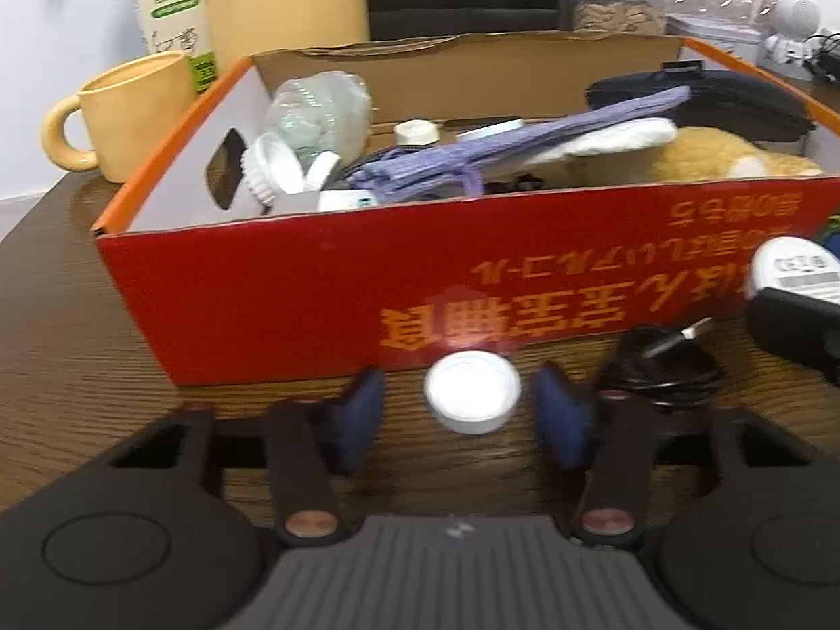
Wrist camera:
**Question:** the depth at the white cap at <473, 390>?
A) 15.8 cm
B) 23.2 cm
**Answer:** A

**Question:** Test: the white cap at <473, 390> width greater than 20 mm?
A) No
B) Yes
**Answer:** B

